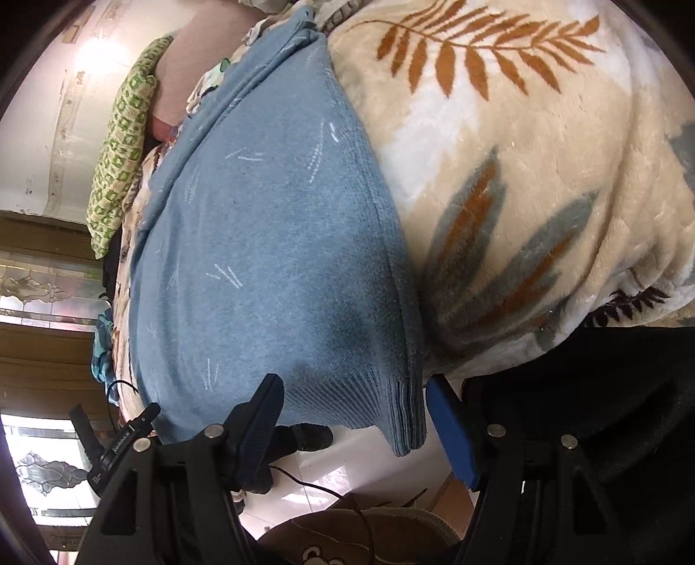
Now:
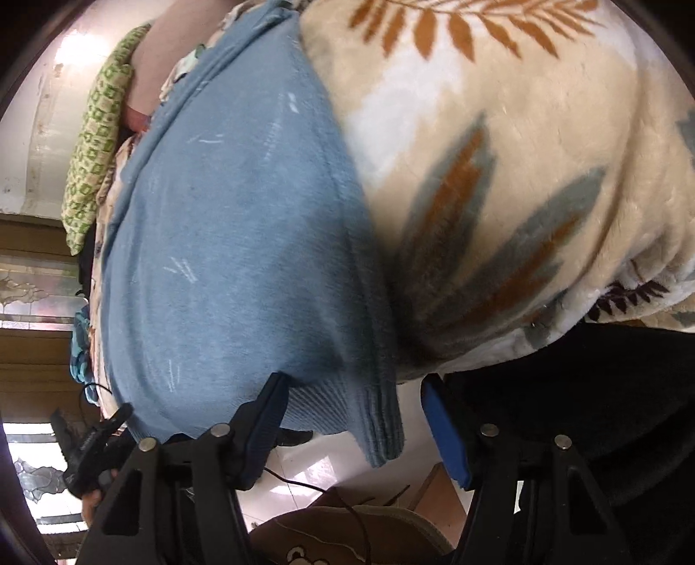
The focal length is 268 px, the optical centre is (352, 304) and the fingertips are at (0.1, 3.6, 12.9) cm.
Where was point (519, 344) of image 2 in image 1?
[530, 348]
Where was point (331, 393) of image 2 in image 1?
[364, 387]
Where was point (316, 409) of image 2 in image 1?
[347, 404]
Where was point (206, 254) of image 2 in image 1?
[254, 263]
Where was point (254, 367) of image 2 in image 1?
[295, 363]
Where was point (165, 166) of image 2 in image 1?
[202, 178]
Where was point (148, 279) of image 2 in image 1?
[187, 284]
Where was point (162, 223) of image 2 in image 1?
[202, 232]
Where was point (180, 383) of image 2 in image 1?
[217, 380]
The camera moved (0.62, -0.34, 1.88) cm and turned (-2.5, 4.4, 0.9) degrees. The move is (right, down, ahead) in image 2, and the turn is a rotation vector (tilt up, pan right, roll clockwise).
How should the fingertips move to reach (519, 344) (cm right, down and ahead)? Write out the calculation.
Match in image 1: (530, 348)
Lens distortion: too large to triangulate
Estimated depth ~ 12.7 cm
Right of the camera ~ 9.3 cm
Down from the camera ~ 2.2 cm
Offset = (right, down, depth) - fingertips = (9.3, 2.2, 12.7) - (0.1, 3.6, 12.9) = (9.2, -1.4, -0.2) cm
Between the fingers? no
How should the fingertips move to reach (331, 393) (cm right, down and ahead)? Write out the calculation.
Match in image 1: (364, 387)
Lens distortion: small
Corrected for the turn = (364, 387) rotated by (2.5, -4.4, -0.9) degrees = (345, 374)
Parallax in y = 374 - 393 = -19 px
Pixels from centre = 374 - 304 = 70 px
Depth = (focal length * move down - pixels from centre * move ahead) / parallax = (268 * (-0.34) - 70 * 1.88) / (-19) = (-91.12 - 131.6) / (-19) = -222.72 / (-19) = 11.7 cm
Right of the camera = (x - centre x) * depth / focal length = (331 - 352) * 11.7 / 268 = -0.9 cm
Down from the camera = (y - centre y) * depth / focal length = (393 - 304) * 11.7 / 268 = 3.9 cm
Offset = (right, down, depth) - fingertips = (-0.9, 3.9, 11.7) - (0.1, 3.6, 12.9) = (-1.0, 0.3, -1.2) cm
Between the fingers? yes
